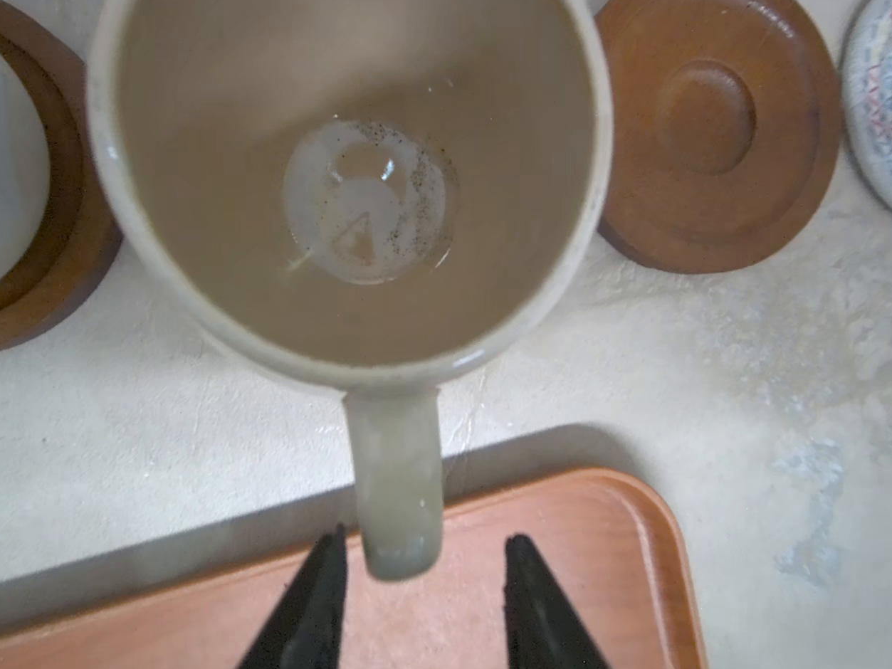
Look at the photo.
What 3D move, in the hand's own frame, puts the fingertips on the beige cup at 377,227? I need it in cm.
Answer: 1.5 centimeters left, 3.1 centimeters up and 9.9 centimeters forward
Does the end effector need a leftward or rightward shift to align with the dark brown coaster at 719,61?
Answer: Right
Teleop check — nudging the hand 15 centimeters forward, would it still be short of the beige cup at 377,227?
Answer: No
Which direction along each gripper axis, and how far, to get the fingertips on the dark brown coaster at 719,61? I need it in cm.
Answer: 11.4 centimeters right, 7.9 centimeters up and 13.5 centimeters forward
